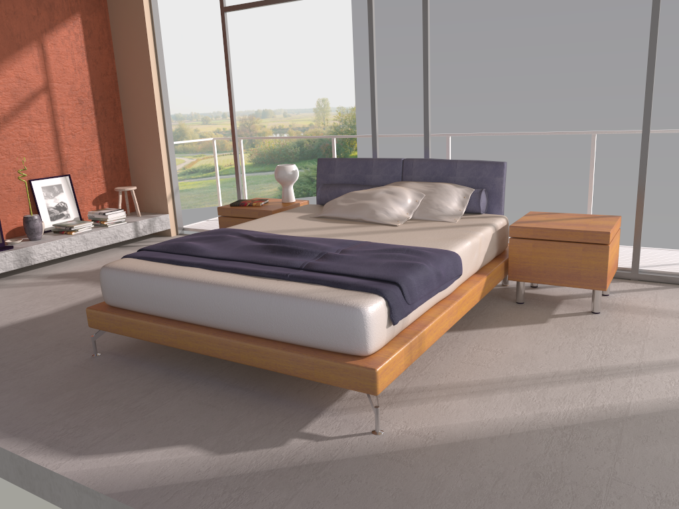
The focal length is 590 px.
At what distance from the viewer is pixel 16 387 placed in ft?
10.5

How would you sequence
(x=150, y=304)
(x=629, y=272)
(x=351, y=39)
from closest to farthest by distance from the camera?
1. (x=150, y=304)
2. (x=629, y=272)
3. (x=351, y=39)

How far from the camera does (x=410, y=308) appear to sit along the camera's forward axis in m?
2.81

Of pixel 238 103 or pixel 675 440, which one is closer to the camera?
pixel 675 440

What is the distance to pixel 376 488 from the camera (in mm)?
2220

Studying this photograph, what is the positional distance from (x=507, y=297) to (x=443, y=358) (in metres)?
1.17

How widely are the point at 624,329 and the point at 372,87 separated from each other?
2.94 m

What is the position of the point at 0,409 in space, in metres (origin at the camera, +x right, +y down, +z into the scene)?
(-1.71, 0.78, 2.96)

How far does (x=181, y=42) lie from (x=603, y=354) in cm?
2197

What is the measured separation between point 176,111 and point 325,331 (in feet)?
71.1

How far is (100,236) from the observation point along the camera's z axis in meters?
6.09

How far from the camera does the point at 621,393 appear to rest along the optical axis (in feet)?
9.28

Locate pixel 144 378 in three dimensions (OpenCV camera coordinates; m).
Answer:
(-1.07, 0.68, 3.24)

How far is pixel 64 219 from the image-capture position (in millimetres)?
6265

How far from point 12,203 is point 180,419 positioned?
164 inches

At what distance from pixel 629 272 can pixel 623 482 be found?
8.90 feet

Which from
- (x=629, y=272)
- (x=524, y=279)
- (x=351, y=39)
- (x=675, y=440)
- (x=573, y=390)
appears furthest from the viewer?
(x=351, y=39)

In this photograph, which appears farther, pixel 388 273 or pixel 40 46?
pixel 40 46

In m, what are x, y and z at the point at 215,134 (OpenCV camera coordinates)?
(-4.89, -4.76, 23.24)

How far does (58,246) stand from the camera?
571 cm

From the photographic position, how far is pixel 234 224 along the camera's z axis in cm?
526

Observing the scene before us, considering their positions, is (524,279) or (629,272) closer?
(524,279)

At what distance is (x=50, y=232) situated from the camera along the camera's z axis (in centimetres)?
606
